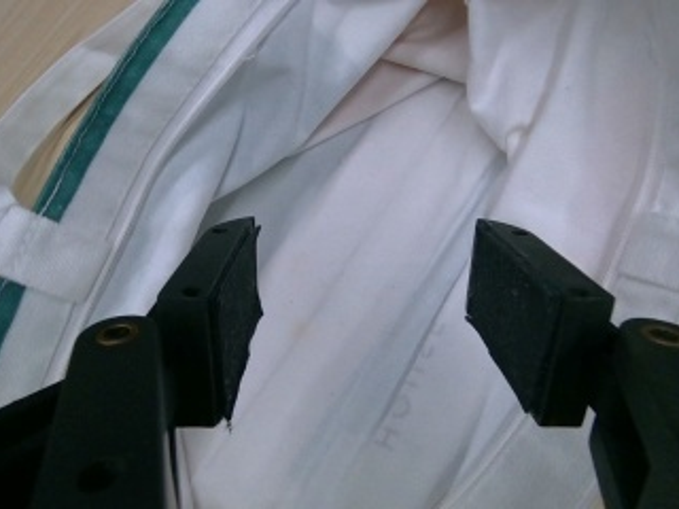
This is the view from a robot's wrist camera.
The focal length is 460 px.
the white cloth bag at (395, 213) depth ... 22.0 cm.
the spot at pixel (115, 194) depth ... 17.1 cm.
the spot at pixel (486, 64) depth ... 20.2 cm.
the spot at pixel (18, 253) depth ... 15.1 cm.
the spot at pixel (554, 238) depth ... 18.0 cm.
the spot at pixel (30, 96) depth ... 26.5 cm.
the spot at pixel (187, 457) camera range ... 20.2 cm.
distance camera to the spot at pixel (334, 51) ... 21.4 cm.
